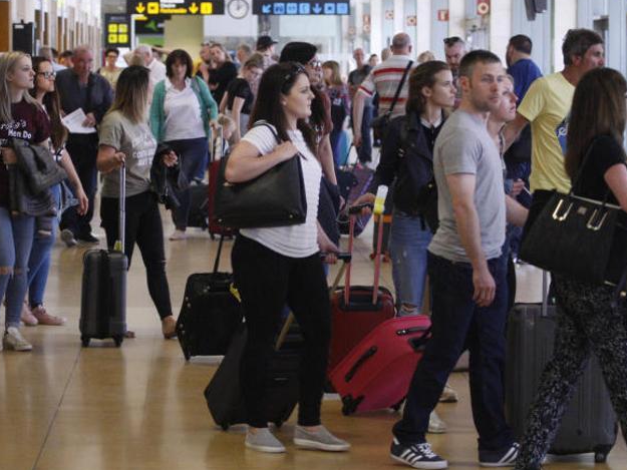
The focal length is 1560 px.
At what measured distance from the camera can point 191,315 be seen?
8.43 meters

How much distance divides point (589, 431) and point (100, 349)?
145 inches

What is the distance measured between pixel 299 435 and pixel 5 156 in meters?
2.97

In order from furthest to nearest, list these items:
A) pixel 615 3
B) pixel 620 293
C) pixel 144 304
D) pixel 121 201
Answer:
pixel 615 3 → pixel 144 304 → pixel 121 201 → pixel 620 293

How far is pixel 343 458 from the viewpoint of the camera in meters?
6.30

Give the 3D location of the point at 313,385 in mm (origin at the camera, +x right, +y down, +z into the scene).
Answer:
(0, 605, 6279)

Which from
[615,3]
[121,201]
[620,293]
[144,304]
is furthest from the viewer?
[615,3]

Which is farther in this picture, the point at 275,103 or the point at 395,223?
the point at 395,223

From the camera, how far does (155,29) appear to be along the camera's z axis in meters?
52.7

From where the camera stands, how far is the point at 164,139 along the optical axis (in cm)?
1422

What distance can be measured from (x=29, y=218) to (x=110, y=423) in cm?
219

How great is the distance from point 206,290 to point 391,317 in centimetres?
148

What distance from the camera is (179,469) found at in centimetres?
610

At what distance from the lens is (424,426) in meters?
6.06

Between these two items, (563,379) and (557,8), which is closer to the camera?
(563,379)

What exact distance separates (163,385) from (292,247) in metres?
2.10

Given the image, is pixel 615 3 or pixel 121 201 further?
pixel 615 3

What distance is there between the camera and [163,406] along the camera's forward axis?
7358mm

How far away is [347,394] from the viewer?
6.98 metres

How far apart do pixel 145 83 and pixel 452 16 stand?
90.5 ft

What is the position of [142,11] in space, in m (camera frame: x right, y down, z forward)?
(-5.67, -7.43, 51.76)

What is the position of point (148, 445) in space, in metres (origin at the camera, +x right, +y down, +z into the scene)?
(-0.69, 0.88, 6.51)

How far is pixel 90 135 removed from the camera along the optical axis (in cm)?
1486
